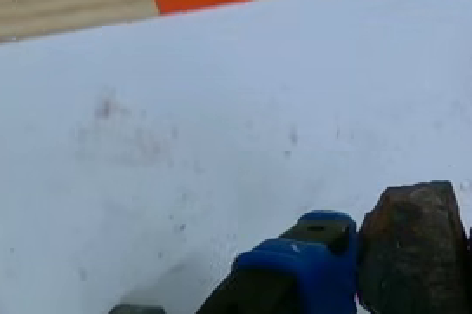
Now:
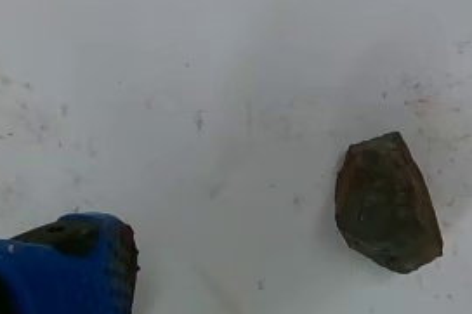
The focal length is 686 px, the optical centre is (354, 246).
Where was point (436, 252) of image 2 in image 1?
moved
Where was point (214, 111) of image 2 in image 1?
[306, 130]
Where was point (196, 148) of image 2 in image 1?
[291, 164]
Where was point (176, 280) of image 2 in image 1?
hidden
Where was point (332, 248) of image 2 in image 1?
hidden
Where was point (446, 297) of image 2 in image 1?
out of view
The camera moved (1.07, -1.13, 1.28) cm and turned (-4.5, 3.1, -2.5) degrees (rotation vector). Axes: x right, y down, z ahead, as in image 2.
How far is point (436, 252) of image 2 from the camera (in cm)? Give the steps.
Same point in image 1: it moved, so can't triangulate
Depth by eye ~ 13.3 cm
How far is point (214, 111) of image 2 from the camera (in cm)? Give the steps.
Same point in image 1: (306, 130)
Lens distortion: small
Corrected for the turn = (306, 130) rotated by (4.5, -3.1, 2.5) degrees = (274, 70)
Disparity in x = 274 - 214 = 60 px
Pixels from centre = 274 - 354 = -80 px
Depth = (focal length * move right - pixels from centre * move ahead) / disparity = (686 * 1.07 - (-80) * 1.28) / 60 = (734.02 - (-102.4)) / 60 = 836.42 / 60 = 13.9 cm
